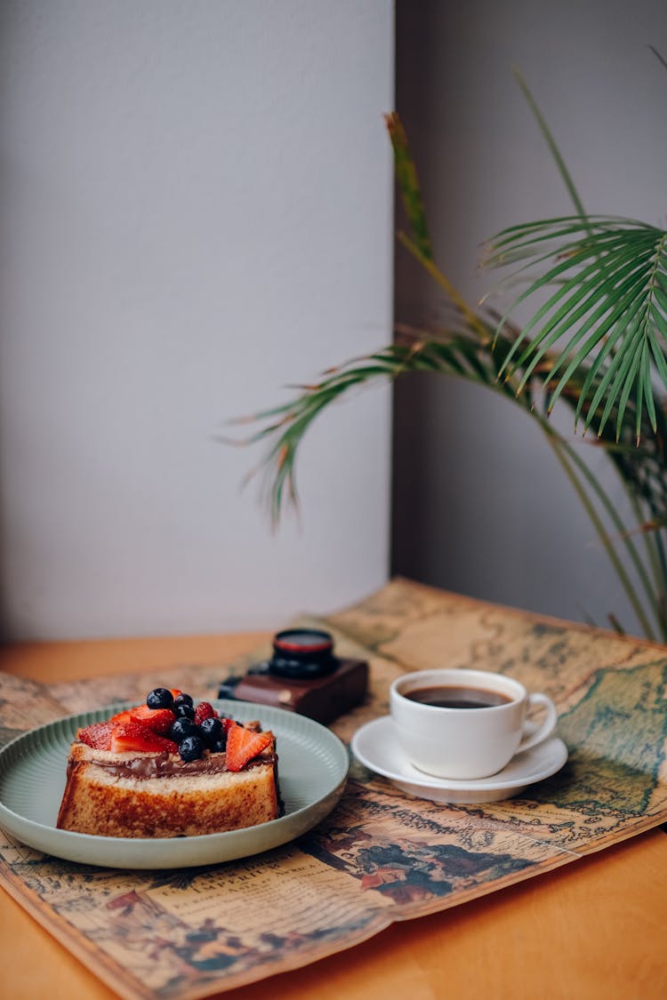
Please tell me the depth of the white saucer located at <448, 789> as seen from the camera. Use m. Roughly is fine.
It's roughly 0.95 meters from the lens.
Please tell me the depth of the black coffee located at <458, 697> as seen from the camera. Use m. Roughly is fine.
It's roughly 1.00 meters from the lens.
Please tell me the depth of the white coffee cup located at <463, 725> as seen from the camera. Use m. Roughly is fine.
It's roughly 0.94 meters from the lens.
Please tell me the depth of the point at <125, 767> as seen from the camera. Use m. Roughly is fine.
It's roughly 0.89 meters from the lens.
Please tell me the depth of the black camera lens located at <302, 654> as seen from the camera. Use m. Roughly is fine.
It's roughly 1.11 meters from the lens.
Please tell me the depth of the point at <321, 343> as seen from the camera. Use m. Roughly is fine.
It's roughly 1.44 meters from the lens.
